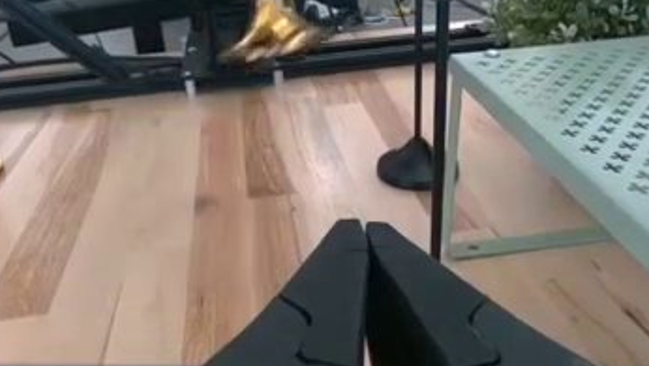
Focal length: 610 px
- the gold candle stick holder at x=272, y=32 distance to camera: 33 cm
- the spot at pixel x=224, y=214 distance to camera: 47 cm
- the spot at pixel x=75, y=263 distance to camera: 43 cm
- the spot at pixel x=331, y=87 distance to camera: 71 cm
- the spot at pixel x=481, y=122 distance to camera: 59 cm
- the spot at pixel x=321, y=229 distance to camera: 45 cm
